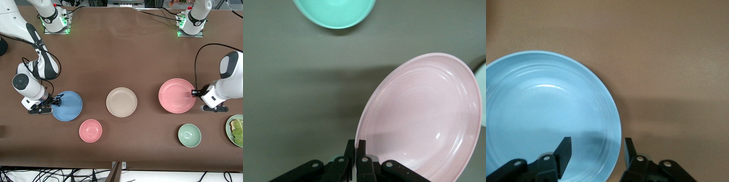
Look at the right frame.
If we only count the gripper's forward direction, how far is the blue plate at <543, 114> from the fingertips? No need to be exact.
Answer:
Roughly 3 cm
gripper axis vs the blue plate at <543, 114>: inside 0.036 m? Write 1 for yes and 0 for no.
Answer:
0
